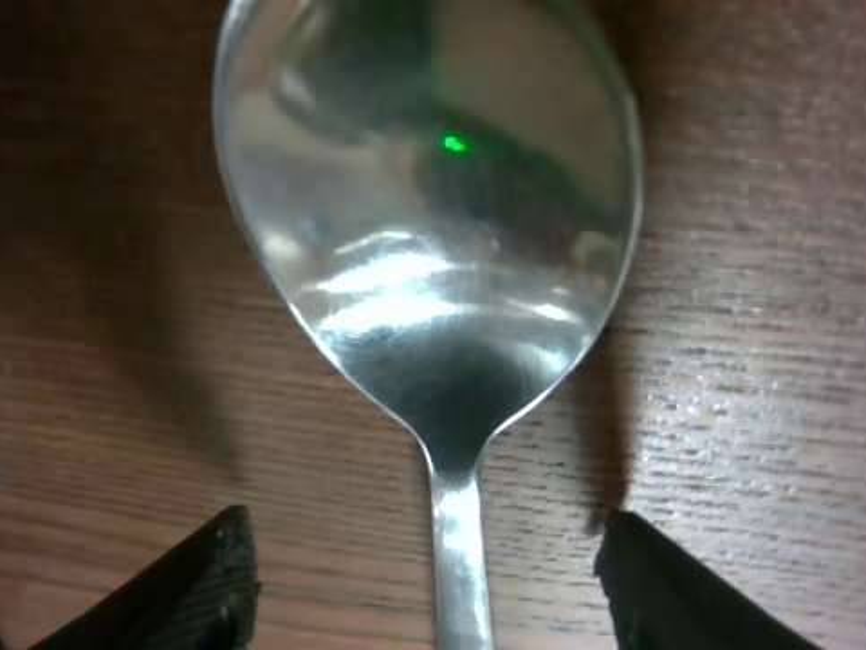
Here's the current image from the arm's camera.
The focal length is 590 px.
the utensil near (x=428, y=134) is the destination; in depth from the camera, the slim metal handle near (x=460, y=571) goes closer
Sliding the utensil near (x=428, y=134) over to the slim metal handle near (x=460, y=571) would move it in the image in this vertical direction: down.
